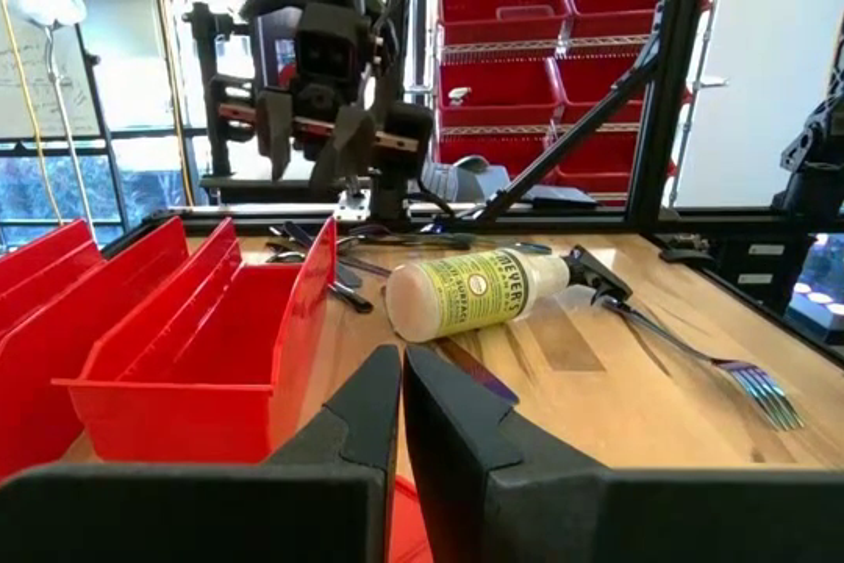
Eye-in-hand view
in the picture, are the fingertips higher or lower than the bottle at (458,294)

lower

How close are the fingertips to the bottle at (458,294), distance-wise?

34.1 cm

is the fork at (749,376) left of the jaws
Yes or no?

no

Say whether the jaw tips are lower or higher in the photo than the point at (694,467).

higher

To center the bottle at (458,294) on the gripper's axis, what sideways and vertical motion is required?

right by 8.3 cm, down by 10.1 cm

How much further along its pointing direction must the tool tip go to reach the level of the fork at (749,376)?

23.5 cm

